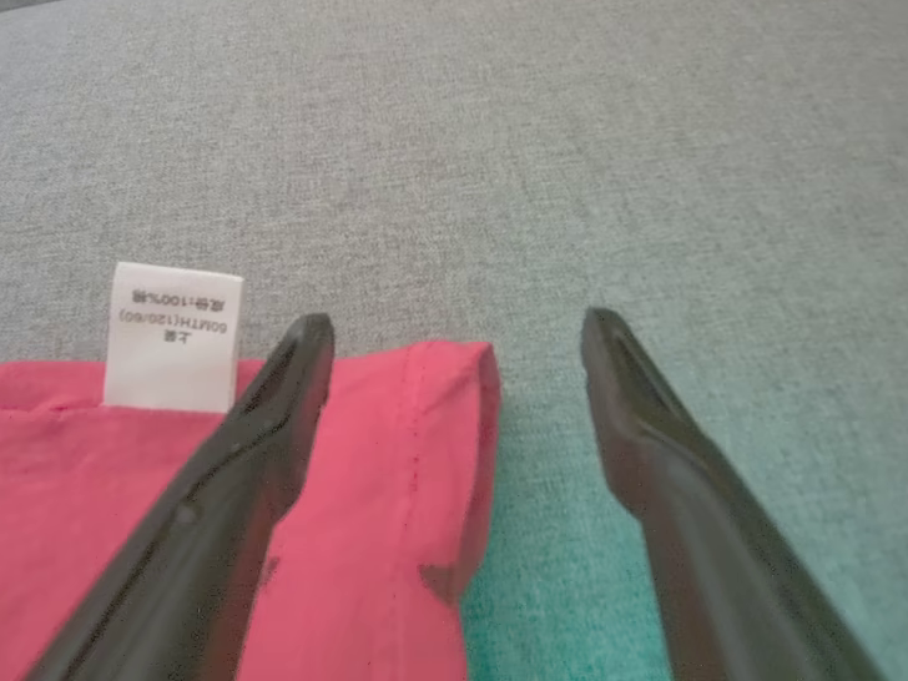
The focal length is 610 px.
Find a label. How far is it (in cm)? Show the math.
Position in the image: (171, 337)
Edge pixels: (107, 333), (238, 342)
Apparent size = sqrt((238 - 107)^2 + (342 - 333)^2) = 131 px
Actual size ≈ 2.6 cm
Distance from the camera = focal length * actual size / apparent size = 610 * 2.6 / 131 = 12.1 cm
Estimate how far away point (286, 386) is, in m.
0.09
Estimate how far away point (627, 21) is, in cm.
22.0
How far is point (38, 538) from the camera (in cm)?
12.3
